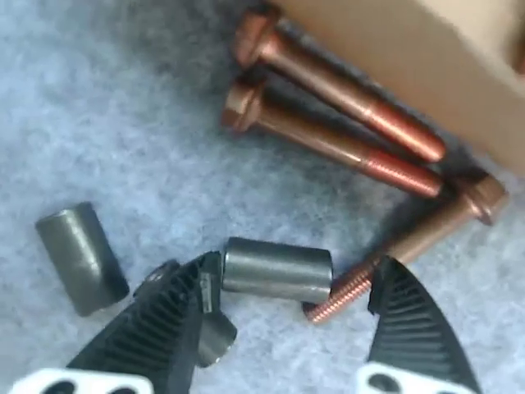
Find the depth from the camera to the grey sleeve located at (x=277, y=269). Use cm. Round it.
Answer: Close to 11cm.
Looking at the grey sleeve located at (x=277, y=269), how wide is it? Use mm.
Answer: My estimate is 16mm.
